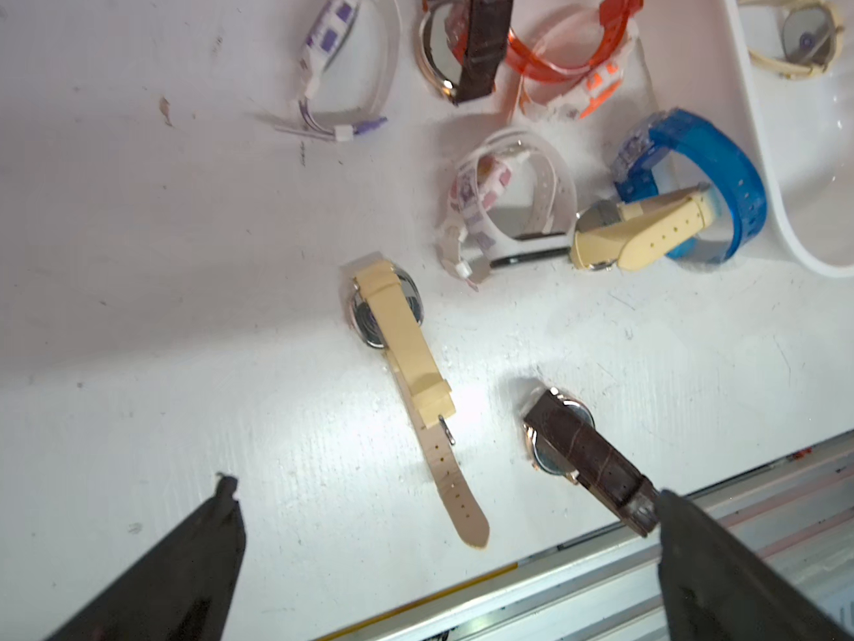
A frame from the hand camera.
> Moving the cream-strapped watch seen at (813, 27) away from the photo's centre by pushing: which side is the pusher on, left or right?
left
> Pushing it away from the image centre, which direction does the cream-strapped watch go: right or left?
right
